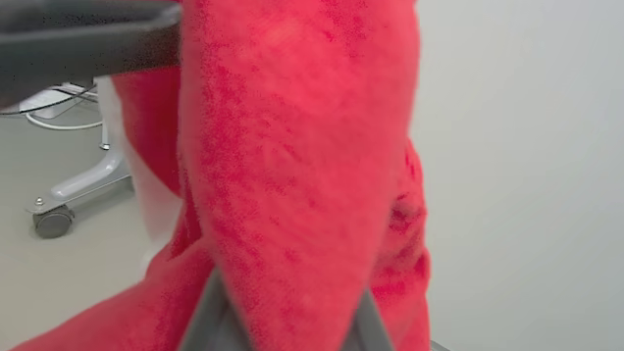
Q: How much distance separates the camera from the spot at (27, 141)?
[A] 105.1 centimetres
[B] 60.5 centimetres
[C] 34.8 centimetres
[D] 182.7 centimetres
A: [A]
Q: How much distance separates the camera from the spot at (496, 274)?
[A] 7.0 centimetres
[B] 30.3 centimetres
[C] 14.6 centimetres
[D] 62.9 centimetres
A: [D]
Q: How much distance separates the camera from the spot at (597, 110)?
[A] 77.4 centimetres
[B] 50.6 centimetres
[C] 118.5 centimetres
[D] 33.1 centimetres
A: [B]
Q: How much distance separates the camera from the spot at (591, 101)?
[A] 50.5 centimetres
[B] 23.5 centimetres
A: [A]
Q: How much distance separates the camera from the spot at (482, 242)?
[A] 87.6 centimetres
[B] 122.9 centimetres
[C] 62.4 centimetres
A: [C]
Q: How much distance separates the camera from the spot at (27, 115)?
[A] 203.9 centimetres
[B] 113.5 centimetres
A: [B]
